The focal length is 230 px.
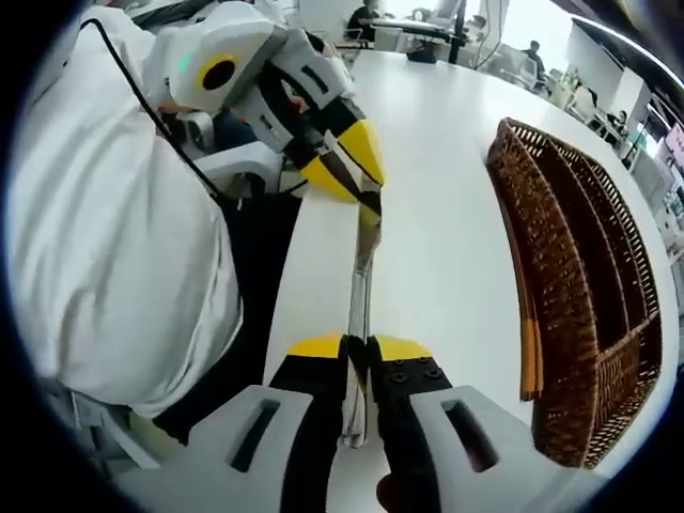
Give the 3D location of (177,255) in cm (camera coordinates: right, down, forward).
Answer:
(-15.4, 1.4, 15.5)

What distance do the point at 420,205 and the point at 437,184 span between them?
0.034 meters

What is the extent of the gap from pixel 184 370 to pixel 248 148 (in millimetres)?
353

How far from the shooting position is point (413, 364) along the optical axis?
0.255ft

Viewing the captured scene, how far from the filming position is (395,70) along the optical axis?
0.384 meters

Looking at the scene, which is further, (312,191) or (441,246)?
(312,191)

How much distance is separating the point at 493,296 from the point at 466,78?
563mm

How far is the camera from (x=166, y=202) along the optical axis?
150mm

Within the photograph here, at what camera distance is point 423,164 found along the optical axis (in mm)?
201

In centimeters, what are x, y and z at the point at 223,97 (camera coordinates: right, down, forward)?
(-9.1, -10.0, 11.7)

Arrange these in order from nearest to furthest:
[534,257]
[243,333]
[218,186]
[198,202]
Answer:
[534,257]
[198,202]
[243,333]
[218,186]

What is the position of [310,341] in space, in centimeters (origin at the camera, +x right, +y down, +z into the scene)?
(-1.9, 4.5, 9.4)

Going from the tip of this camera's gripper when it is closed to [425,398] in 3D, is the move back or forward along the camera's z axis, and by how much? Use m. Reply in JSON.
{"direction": "back", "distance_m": 0.074}

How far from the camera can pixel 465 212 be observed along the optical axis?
0.172 m

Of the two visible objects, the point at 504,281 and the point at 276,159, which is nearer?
the point at 504,281

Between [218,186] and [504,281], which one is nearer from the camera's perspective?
[504,281]

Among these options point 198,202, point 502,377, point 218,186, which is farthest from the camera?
point 218,186

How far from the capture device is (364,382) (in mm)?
109

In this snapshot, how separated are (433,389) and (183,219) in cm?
22.5

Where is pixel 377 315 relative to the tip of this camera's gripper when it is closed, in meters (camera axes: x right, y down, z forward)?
(0.003, -0.011, 0.000)

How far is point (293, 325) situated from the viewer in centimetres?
12.3

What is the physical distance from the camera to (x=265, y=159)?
1.126 feet

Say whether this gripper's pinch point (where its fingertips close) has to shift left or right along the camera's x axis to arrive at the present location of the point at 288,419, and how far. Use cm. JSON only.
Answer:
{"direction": "left", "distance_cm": 2.9}

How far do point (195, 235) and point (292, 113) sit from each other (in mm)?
144

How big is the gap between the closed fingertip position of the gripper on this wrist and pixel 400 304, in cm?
2.4

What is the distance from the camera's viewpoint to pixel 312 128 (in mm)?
153
